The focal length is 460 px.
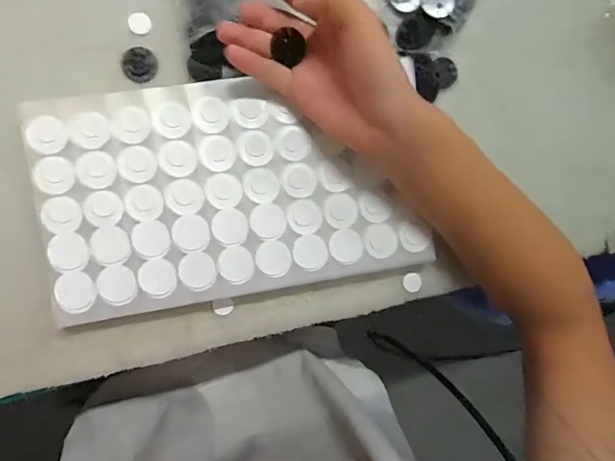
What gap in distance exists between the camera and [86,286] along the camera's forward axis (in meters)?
0.337

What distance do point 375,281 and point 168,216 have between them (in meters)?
0.175

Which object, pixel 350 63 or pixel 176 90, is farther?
pixel 176 90

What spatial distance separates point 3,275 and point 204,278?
15.7 centimetres

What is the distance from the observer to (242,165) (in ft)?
1.151

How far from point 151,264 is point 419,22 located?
0.957 feet

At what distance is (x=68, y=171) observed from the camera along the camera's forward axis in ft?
1.095

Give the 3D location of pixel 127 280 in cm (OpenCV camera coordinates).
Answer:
(-13.3, 3.7, 34.1)

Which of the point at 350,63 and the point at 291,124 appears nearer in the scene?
the point at 350,63

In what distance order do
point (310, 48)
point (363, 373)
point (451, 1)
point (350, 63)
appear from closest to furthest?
1. point (350, 63)
2. point (310, 48)
3. point (451, 1)
4. point (363, 373)

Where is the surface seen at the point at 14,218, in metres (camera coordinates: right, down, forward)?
(-0.225, -0.009, 0.357)

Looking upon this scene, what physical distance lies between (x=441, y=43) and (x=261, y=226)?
0.714 feet

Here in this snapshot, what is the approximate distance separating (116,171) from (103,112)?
0.144ft

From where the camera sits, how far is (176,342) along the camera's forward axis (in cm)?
36.9

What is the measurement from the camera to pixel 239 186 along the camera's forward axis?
351mm

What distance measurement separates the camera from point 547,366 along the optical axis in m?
0.358

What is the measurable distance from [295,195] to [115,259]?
0.465ft

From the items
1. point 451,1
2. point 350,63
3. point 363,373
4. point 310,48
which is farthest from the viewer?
point 363,373

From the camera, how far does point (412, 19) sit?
1.239 feet

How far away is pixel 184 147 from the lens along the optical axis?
345mm

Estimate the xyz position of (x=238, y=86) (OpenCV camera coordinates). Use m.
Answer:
(-0.052, -0.109, 0.349)

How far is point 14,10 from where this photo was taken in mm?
350
